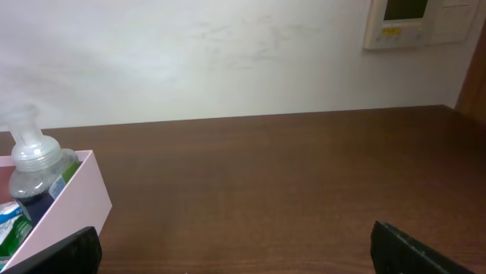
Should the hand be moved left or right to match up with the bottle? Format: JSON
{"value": "left"}
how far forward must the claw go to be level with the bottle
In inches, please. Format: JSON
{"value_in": 6.2}
